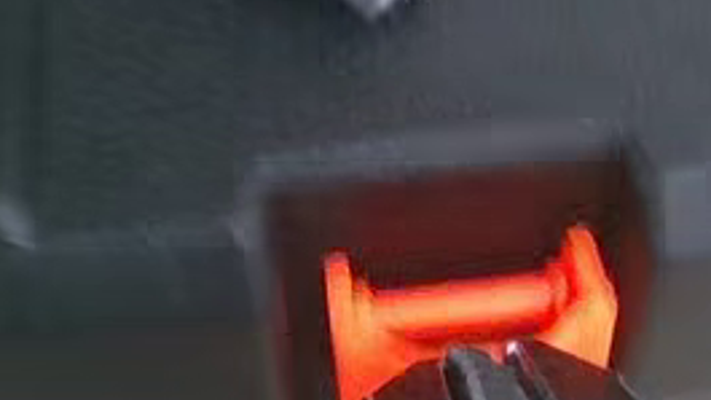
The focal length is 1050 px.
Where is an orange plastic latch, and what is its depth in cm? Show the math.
Position in the image: (562, 304)
Endpoints: (334, 341), (616, 308)
Span in pixels = sqrt((616 - 334)**2 + (341 - 308)**2) = 284 px
Real span ~ 2.6 cm
Depth = focal length * real span / span in pixels = 1050 * 2.6 / 284 = 9.6 cm
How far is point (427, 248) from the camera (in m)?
0.098
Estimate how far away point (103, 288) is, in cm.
8.7
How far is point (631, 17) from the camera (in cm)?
10.4
